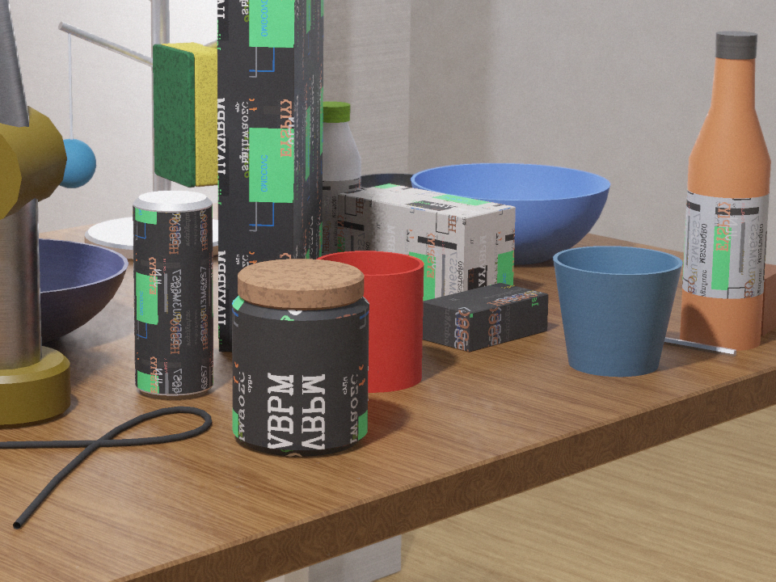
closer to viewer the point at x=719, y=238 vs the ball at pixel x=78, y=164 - The point at x=719, y=238.
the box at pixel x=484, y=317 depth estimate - 154 cm.
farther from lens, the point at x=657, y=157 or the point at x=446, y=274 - The point at x=657, y=157.
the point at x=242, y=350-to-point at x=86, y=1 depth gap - 156 cm.
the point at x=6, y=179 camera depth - 130 cm.
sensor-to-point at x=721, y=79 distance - 152 cm.
